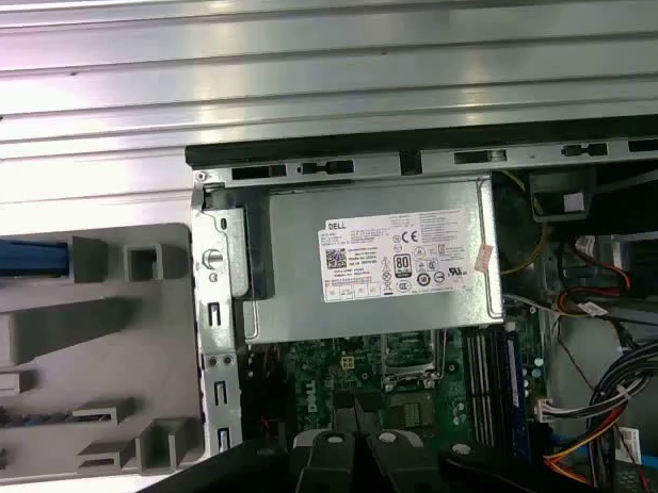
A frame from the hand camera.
nearer to lens (the spot at (447, 233) / the spot at (176, 133)): spot at (447, 233)
the spot at (211, 333) depth (from camera) (centimeters): 20.3
camera range to the spot at (582, 328) (centimeters): 37.3
depth to the spot at (474, 36) (centimeters): 39.4
the spot at (250, 149) camera range (centimeters): 20.7
